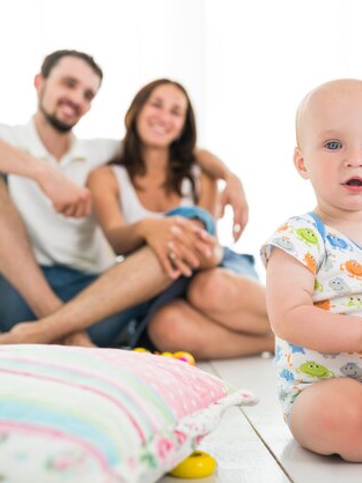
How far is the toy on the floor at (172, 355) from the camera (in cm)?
180.9
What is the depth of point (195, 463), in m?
0.862
